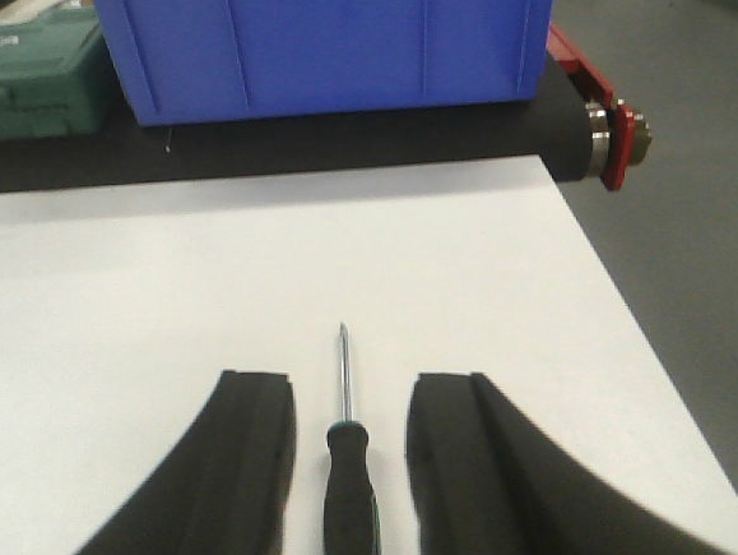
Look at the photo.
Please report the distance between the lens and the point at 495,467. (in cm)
The depth of the point at 495,467 is 9.1 cm.

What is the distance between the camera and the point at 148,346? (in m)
The distance from the camera to the point at 148,346 is 0.479 m.

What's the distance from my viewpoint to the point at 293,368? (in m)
Along the camera's viewing axis, the point at 293,368 is 0.455 m out.

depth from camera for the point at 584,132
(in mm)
The range from the camera to the point at 584,132 is 673 mm.

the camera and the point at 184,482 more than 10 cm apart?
no

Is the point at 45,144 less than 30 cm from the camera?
no

